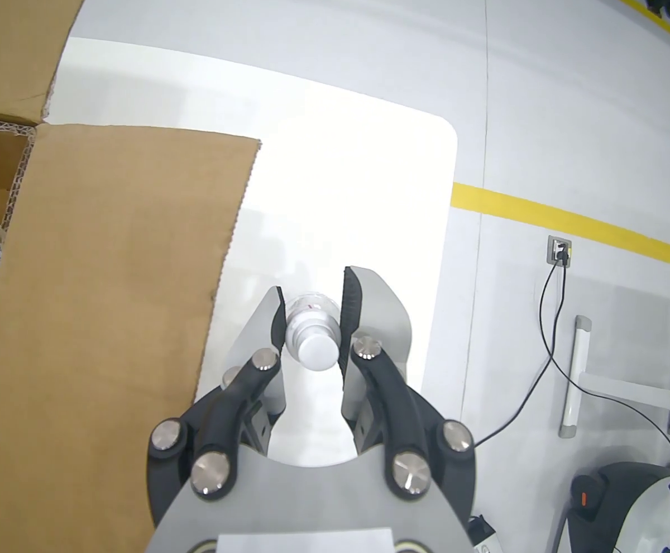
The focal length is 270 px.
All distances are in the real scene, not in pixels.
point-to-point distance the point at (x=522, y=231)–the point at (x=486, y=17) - 108.7 centimeters
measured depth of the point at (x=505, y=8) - 123.4 centimeters
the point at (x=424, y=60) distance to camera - 111.4 centimeters
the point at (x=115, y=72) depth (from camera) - 27.3 centimeters
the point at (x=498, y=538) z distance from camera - 93.6 centimeters
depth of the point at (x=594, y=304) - 108.4 centimeters
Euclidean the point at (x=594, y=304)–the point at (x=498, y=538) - 97.1 centimeters
